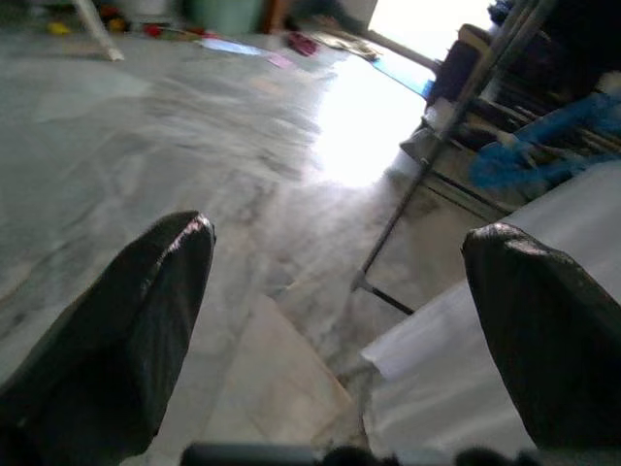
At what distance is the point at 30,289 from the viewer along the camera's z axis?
841 mm

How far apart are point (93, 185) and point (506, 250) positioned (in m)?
1.18

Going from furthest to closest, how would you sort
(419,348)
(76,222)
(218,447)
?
(76,222)
(419,348)
(218,447)

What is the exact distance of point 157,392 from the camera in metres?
0.07

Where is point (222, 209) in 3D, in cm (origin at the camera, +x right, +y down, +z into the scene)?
(-26.2, -6.0, 116.5)

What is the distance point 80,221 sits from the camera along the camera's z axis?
97.8 cm

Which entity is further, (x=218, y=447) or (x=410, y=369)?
(x=410, y=369)

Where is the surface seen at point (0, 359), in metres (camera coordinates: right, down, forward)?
(-0.598, 0.250, 0.756)

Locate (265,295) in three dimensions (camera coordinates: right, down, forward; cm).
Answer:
(-11.6, 16.7, 99.9)

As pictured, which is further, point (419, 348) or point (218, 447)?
point (419, 348)

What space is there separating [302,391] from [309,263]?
1.219ft

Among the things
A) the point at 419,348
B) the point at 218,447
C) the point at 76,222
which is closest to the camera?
the point at 218,447

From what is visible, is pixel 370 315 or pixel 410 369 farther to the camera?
pixel 370 315

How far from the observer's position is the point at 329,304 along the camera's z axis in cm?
104.8

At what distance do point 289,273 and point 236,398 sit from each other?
365 mm

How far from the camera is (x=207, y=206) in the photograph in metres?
1.15

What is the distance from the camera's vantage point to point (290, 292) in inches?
40.69

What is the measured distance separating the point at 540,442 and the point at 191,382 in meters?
0.83

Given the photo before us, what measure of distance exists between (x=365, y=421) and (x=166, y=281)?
2.954ft

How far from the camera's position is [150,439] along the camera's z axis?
0.235 ft

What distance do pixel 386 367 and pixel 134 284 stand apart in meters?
0.89

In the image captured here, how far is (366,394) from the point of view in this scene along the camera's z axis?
90.3cm

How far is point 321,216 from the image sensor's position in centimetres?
129.1
